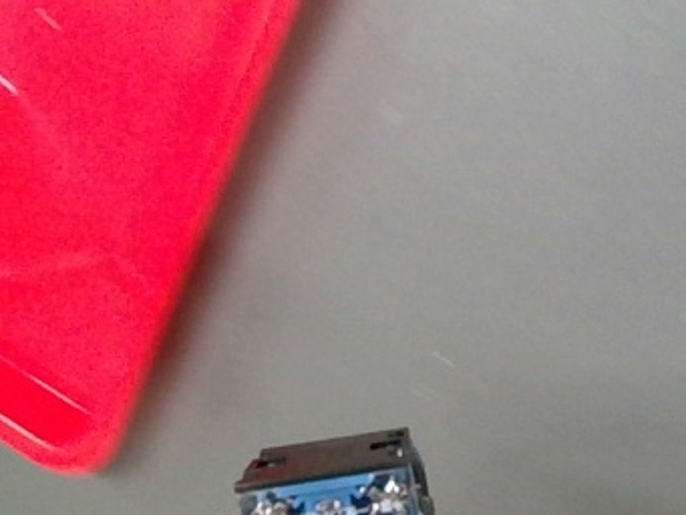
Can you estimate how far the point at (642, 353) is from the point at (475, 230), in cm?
9.3 cm
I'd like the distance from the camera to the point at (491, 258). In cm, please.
35.5 cm
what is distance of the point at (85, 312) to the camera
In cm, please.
43.2 cm
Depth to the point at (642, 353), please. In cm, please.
33.7 cm
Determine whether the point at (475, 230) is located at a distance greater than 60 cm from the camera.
no
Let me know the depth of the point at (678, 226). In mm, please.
326 mm
